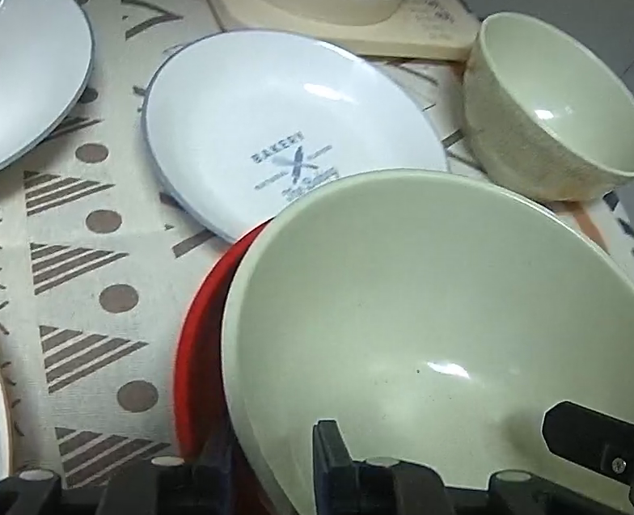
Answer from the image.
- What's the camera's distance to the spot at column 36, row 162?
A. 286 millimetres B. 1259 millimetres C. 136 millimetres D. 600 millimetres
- A. 286 millimetres
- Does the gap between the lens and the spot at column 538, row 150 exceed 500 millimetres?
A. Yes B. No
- B. No
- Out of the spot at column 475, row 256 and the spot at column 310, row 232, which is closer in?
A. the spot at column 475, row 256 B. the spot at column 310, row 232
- B. the spot at column 310, row 232
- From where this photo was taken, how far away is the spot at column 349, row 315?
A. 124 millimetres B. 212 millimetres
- B. 212 millimetres
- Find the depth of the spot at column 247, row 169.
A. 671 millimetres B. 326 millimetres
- B. 326 millimetres
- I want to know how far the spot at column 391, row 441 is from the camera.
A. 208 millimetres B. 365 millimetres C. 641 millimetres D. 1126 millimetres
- A. 208 millimetres
